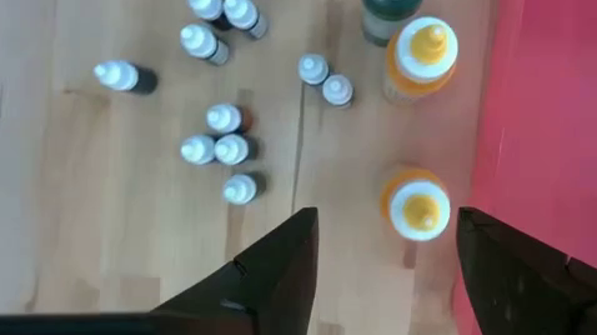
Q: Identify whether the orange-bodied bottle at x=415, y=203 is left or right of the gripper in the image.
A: right
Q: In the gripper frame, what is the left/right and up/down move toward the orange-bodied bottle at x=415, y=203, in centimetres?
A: right 1.4, down 2.3
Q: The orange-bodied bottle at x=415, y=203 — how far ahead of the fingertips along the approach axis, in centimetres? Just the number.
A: 6.3
